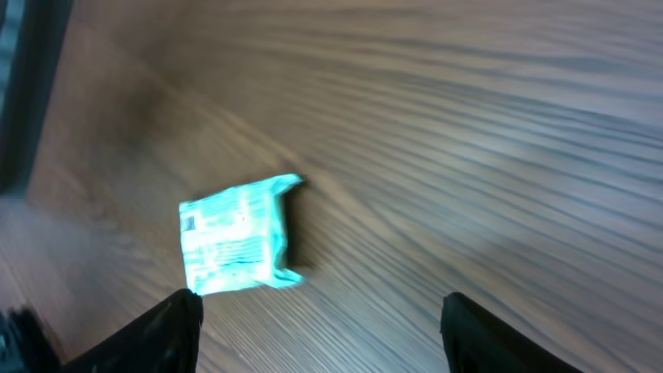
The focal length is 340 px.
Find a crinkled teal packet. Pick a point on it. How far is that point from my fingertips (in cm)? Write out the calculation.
Where the fingertips would meet: pixel (328, 308), depth: about 9.5 cm
Crinkled teal packet: pixel (231, 222), depth: about 23.7 cm
Ahead = object depth - fingertip depth = 23.7 - 9.5 = 14.2 cm
Right of the fingertips: about -6.8 cm
Down from the fingertips: about -0.8 cm
Total distance = sqrt(ahead^2 + right^2 + down^2) = sqrt(14.2^2 + (-6.8)^2 + (-0.8)^2) = 15.8 cm
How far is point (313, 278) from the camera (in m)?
0.234
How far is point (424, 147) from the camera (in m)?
0.200
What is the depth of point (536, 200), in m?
0.171
